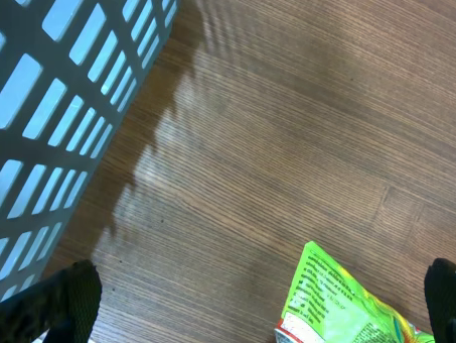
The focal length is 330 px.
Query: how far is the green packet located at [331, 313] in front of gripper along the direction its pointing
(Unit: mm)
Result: 104
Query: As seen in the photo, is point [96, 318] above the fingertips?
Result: no
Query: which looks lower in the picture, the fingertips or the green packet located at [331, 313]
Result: the green packet located at [331, 313]
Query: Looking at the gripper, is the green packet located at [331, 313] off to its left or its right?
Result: right
